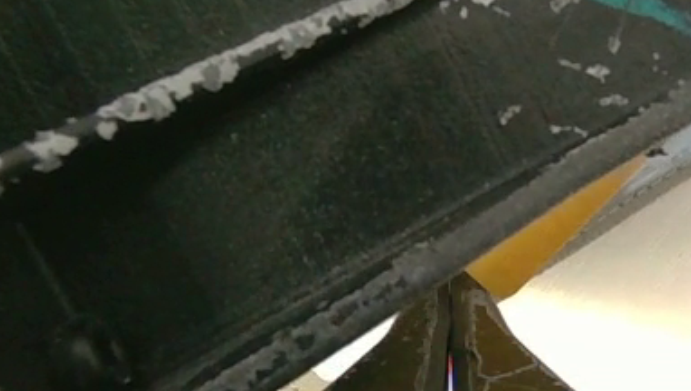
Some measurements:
The depth of pixel column 521, row 194 is 7.0 centimetres.
The real-world distance between pixel column 227, row 343 and pixel column 592, row 29 is approximately 4.4 centimetres.
Pixel column 388, row 207 lies at roughly 7.0 centimetres from the camera.
As for pixel column 532, row 301 and pixel column 511, row 84, the farther away is pixel column 532, row 301.
